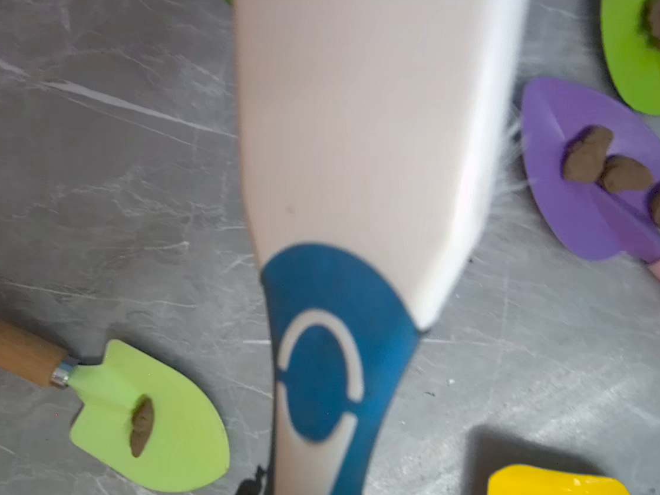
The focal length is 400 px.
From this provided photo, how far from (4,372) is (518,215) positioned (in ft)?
1.08

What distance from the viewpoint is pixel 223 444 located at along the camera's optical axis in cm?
22.3

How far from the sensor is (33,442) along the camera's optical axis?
23.1 cm

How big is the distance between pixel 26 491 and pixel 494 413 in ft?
0.97

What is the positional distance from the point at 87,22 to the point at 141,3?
1.41 inches

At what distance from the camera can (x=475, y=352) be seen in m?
0.23

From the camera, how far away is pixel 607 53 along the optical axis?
0.774ft

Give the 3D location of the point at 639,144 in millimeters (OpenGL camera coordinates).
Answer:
(167, 52, -234)

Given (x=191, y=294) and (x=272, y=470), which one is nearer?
(x=272, y=470)

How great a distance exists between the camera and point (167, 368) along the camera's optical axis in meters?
0.22

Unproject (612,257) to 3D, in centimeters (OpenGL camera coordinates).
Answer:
(15.7, -0.6, -23.5)

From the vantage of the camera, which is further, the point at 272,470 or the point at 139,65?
the point at 139,65

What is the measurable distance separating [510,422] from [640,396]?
0.242ft

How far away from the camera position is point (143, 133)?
0.24m

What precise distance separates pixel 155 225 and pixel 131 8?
0.13 metres

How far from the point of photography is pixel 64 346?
23.4 centimetres

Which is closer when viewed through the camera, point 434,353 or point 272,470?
point 272,470

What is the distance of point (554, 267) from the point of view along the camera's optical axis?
238 millimetres

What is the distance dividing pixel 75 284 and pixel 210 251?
88 mm

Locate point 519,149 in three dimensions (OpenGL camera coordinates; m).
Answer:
(0.107, 0.051, -0.240)

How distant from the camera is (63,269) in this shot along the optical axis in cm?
23.6
